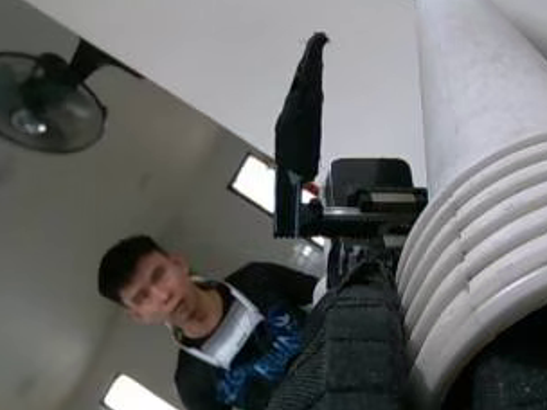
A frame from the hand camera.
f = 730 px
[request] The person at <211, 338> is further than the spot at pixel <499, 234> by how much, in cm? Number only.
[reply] 155.8
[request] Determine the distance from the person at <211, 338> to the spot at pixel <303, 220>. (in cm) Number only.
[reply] 139.6
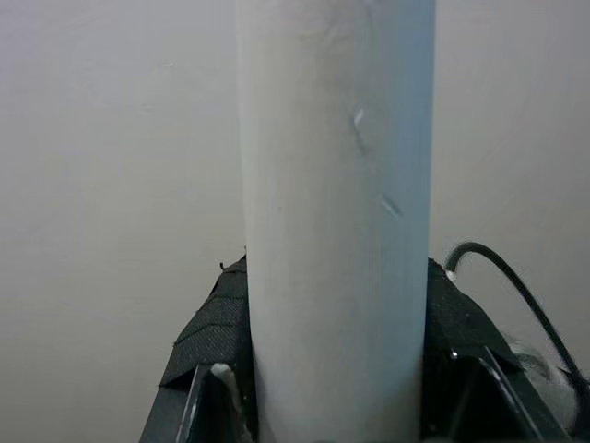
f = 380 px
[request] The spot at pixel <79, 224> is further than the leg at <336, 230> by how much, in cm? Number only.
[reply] 26.0
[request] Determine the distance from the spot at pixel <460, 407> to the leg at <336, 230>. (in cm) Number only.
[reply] 3.6
